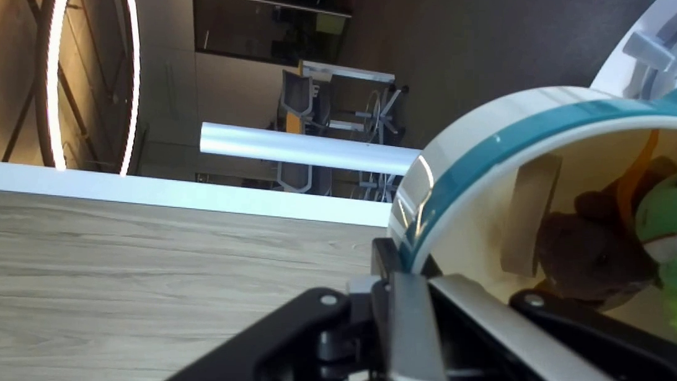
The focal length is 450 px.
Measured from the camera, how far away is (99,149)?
6.398 metres

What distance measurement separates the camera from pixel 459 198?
129 mm

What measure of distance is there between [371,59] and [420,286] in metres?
6.402

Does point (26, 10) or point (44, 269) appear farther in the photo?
point (26, 10)

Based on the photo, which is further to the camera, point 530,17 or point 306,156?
point 530,17

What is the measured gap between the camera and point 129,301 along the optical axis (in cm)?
132.1

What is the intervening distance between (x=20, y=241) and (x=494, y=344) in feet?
5.168

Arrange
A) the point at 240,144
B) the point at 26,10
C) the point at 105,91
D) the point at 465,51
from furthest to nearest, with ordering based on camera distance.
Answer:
the point at 105,91 → the point at 26,10 → the point at 465,51 → the point at 240,144

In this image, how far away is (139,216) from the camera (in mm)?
1450

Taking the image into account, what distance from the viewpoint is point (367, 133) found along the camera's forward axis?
5.186 m

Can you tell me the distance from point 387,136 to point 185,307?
153.69 inches

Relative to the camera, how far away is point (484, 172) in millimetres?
128

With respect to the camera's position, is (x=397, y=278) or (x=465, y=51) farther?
(x=465, y=51)

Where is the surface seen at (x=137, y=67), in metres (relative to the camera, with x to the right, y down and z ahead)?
(-2.614, -1.597, 5.853)

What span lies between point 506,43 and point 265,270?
231.1 centimetres

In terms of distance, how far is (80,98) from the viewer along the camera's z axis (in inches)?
231.15

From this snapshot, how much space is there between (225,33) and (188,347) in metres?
7.194

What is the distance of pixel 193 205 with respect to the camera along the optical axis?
151.9 centimetres

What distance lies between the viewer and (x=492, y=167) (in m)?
0.127

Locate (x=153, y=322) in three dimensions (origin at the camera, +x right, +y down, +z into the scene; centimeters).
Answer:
(-54.8, 39.2, 131.0)

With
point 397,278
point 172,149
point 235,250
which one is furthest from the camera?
point 172,149

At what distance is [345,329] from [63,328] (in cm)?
141.1

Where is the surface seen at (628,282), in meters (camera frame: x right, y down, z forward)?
(0.110, 0.035, 0.178)
